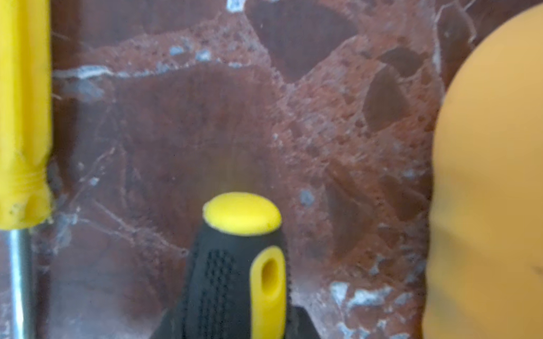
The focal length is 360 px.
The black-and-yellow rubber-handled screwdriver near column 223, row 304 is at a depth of 8 cm.
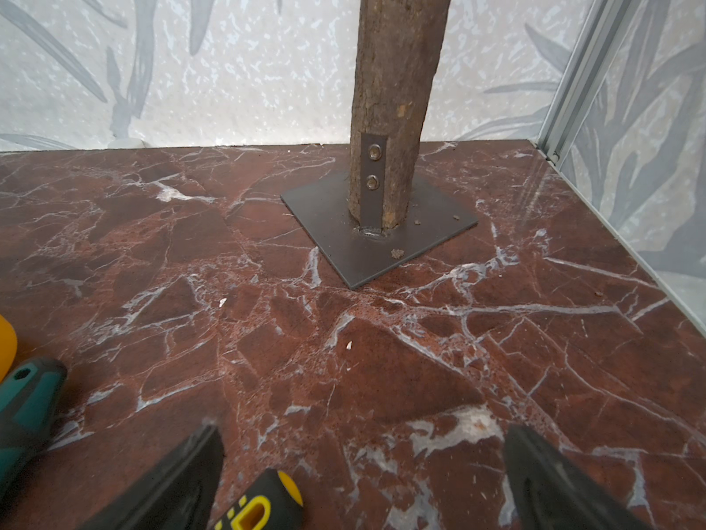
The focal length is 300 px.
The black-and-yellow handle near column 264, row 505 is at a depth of 13 cm.
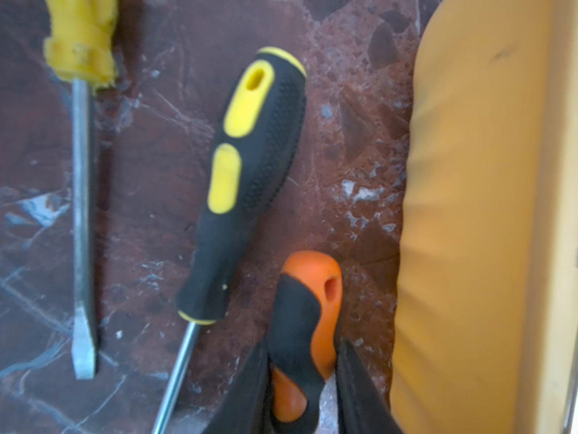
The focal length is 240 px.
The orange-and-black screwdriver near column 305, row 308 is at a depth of 8 cm.
